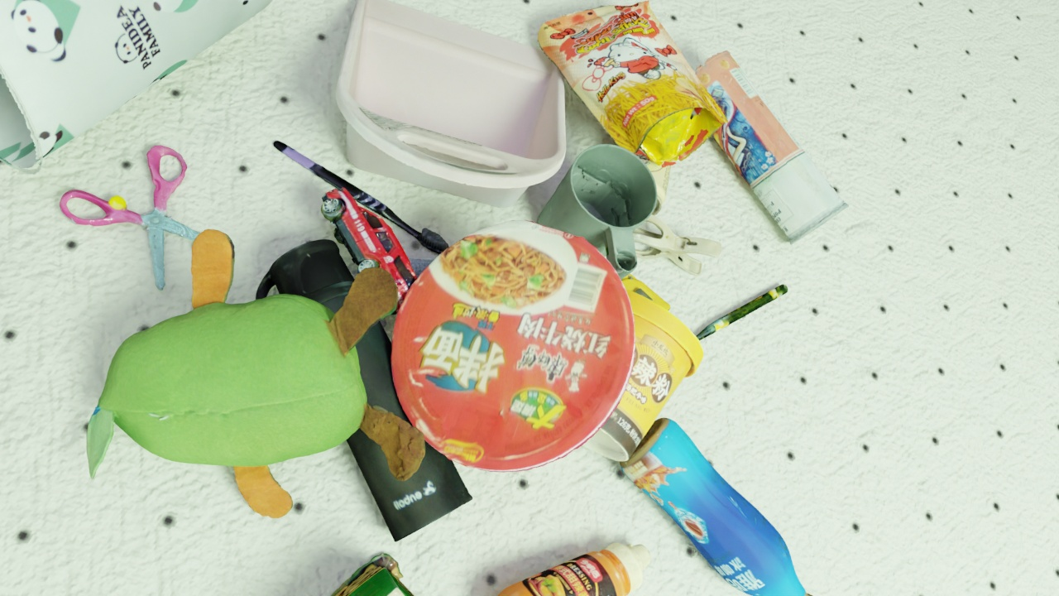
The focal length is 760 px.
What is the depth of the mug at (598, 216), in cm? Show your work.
Edge pixels: (632, 153), (577, 236)
Actual size across the view ≈ 9.3 cm
Size in the image = √((632 - 577)² + (236 - 153)²) = 100 px
Distance from the camera = focal length × actual size / size in the image = 760 × 9.3 / 100 = 70.7 cm
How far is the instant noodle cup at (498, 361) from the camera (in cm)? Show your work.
Edge pixels: (512, 222), (512, 471)
Actual size across the view ≈ 19.5 cm
Size in the image = 471 - 222 = 249 px
Distance from the camera = focal length × actual size / size in the image = 760 × 19.5 / 249 = 59.5 cm
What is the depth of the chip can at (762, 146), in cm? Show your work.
Edge pixels: (698, 69), (819, 225)
Actual size across the view ≈ 21.6 cm
Size in the image = √((819 - 698)² + (225 - 69)²) = 197 px
Distance from the camera = focal length × actual size / size in the image = 760 × 21.6 / 197 = 83.3 cm
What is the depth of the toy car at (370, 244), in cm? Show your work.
Edge pixels: (329, 190), (403, 299)
Actual size across the view ≈ 11.0 cm
Size in the image = √((403 - 329)² + (299 - 190)²) = 132 px
Distance from the camera = focal length × actual size / size in the image = 760 × 11.0 / 132 = 63.3 cm
